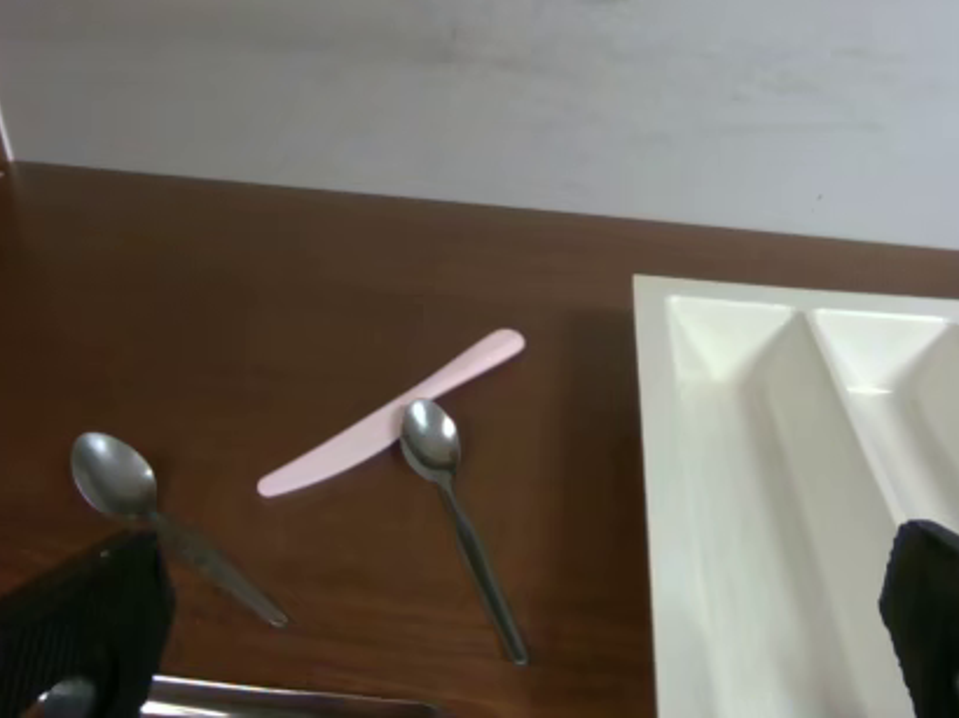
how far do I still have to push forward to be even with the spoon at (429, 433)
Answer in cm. 21.5
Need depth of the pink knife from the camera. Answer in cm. 36.4
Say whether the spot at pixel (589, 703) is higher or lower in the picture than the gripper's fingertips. lower
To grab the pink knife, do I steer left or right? left
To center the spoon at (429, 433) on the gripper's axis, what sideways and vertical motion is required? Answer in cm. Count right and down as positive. (-4.8, 13.7)
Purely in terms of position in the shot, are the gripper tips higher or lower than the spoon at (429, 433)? lower
